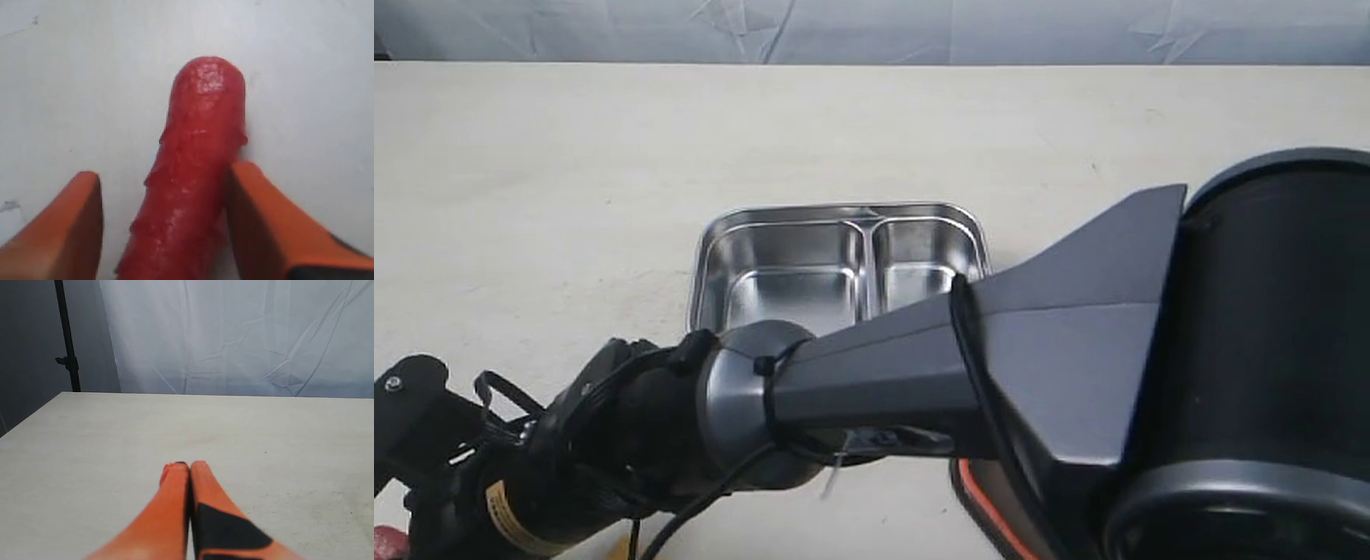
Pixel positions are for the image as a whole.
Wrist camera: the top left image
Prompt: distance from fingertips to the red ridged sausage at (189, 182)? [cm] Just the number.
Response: 0.9

